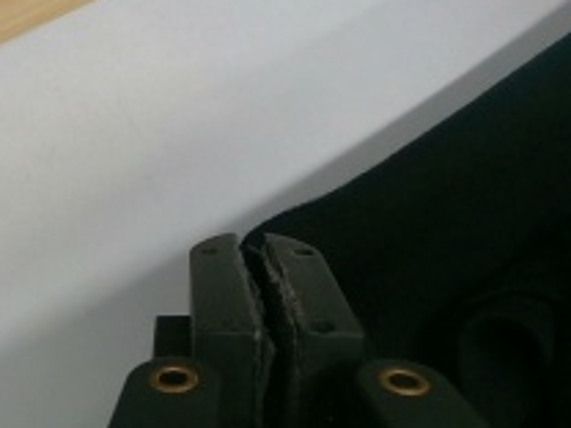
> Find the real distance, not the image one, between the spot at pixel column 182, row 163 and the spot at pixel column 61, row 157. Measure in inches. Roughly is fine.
2
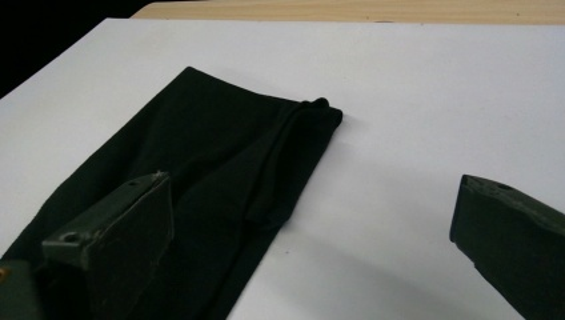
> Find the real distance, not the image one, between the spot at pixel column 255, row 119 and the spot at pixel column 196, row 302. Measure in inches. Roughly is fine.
5
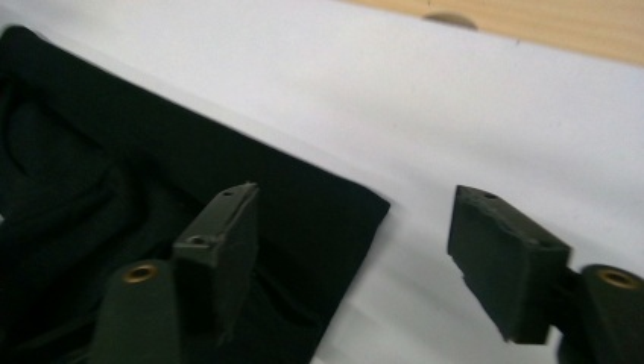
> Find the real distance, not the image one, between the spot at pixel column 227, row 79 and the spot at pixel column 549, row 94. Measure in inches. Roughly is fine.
8
